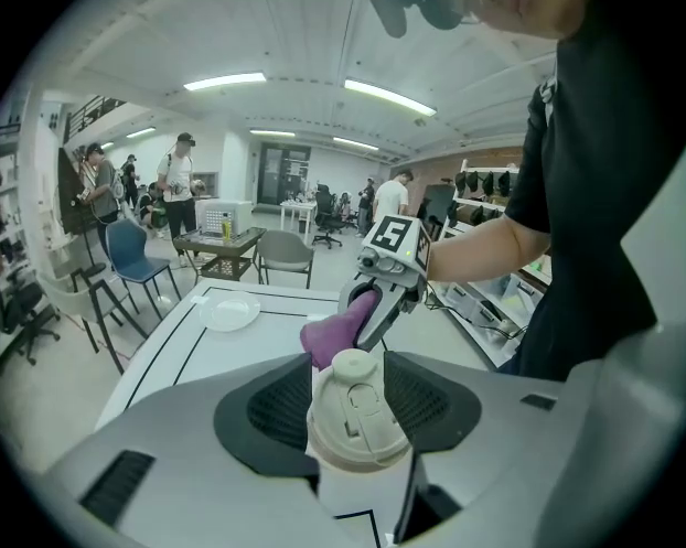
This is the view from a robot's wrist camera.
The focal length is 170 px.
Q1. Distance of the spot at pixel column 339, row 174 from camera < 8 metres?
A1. yes

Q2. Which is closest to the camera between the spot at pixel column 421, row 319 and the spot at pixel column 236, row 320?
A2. The spot at pixel column 236, row 320 is the nearer one.

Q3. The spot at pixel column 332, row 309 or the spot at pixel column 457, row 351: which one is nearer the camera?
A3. Closer: the spot at pixel column 332, row 309

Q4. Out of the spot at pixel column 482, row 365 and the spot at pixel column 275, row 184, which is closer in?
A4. Should be the spot at pixel column 482, row 365.

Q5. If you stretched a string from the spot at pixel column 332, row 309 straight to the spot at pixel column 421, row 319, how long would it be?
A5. ~1.75 metres

